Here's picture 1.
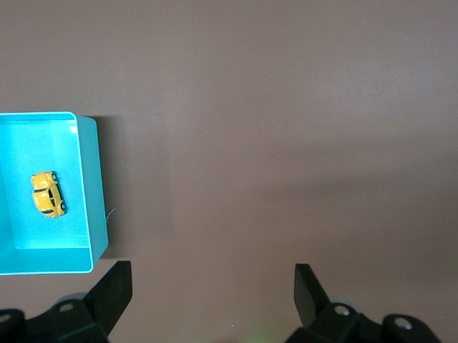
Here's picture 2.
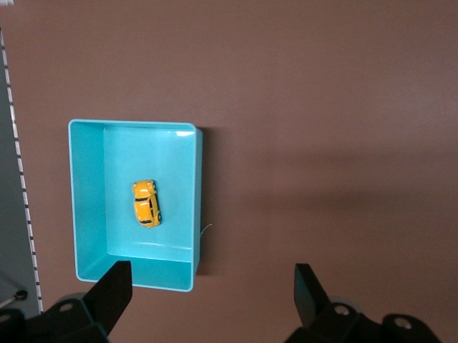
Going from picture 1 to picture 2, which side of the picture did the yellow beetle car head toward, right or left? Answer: Right
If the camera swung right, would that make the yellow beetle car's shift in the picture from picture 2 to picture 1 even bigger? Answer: Yes
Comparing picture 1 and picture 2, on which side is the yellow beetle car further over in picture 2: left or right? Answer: Right
